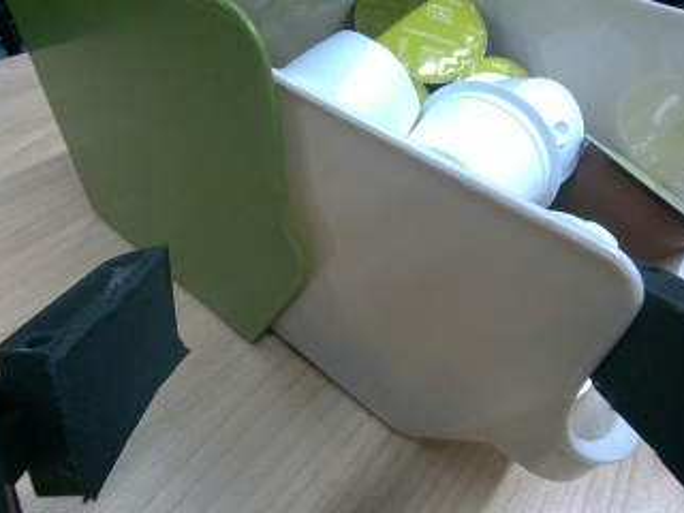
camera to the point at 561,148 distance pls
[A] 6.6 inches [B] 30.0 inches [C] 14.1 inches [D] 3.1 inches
[A] 6.6 inches
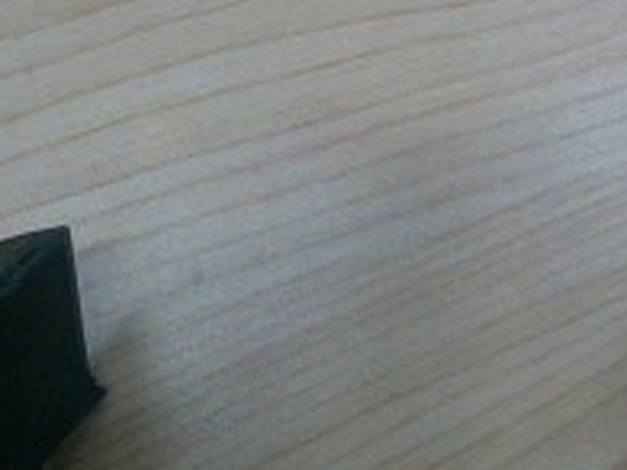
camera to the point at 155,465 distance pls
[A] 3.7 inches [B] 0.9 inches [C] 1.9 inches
[A] 3.7 inches
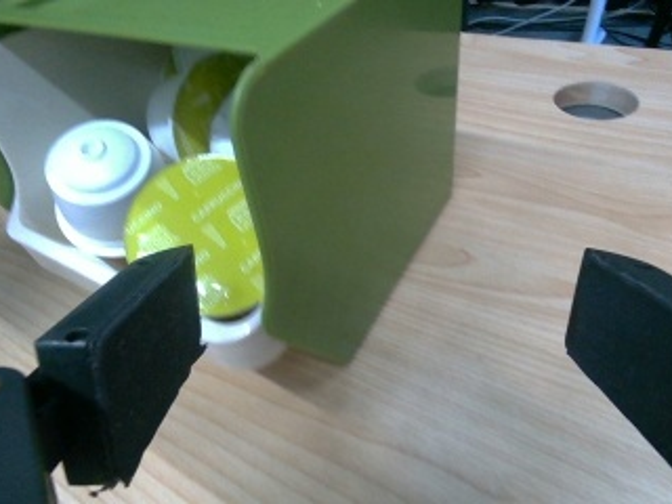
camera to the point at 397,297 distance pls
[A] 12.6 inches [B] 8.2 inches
[B] 8.2 inches
